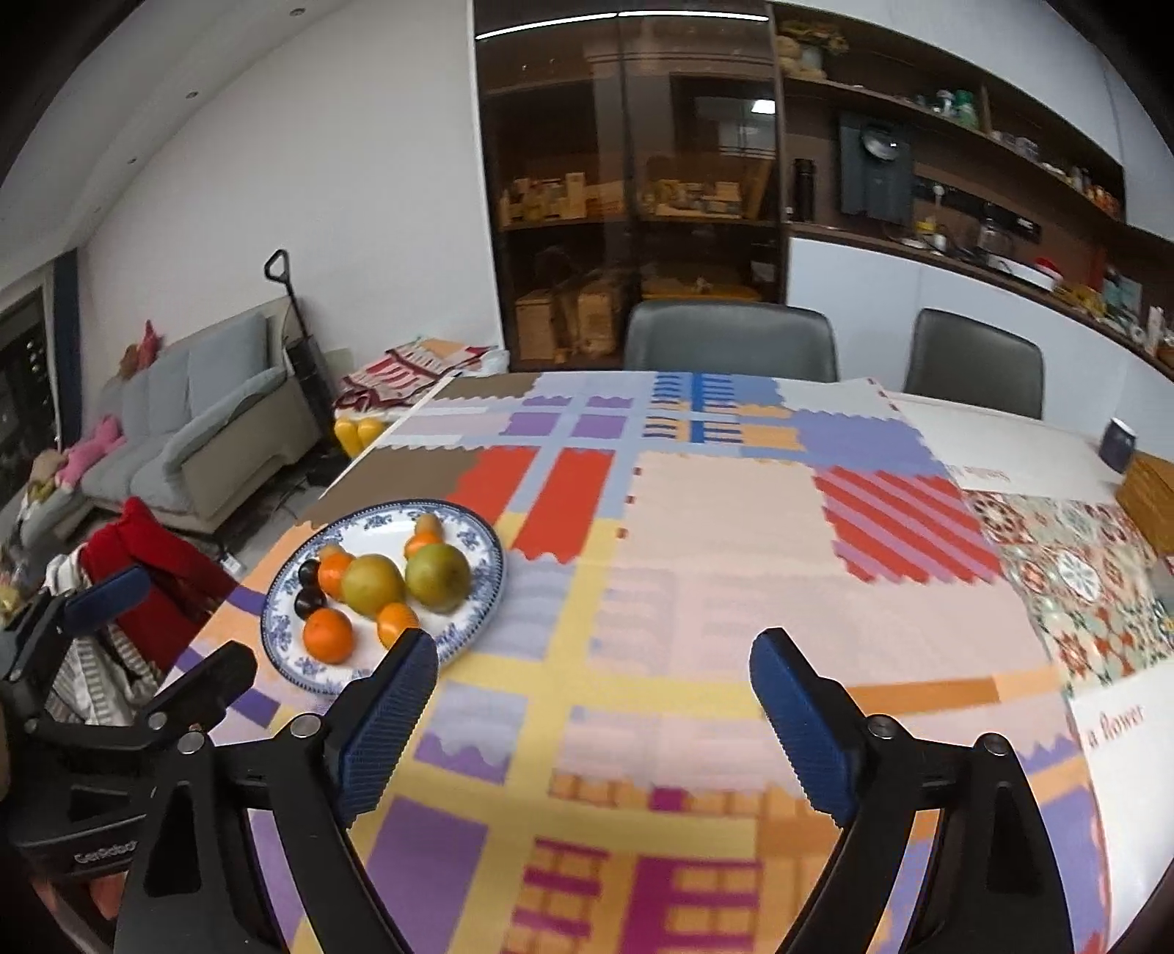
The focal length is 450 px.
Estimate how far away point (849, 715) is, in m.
0.073
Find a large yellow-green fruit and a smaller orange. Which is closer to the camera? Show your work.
Large yellow-green fruit: pixel (438, 574), depth ≈ 29.4 cm
Smaller orange: pixel (328, 634), depth ≈ 26.2 cm
Compare the depths: 26.2 < 29.4
Closer: smaller orange
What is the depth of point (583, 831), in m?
0.189
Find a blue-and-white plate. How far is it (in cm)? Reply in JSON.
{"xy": [381, 528], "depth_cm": 39.3}
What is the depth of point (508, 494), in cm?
43.9
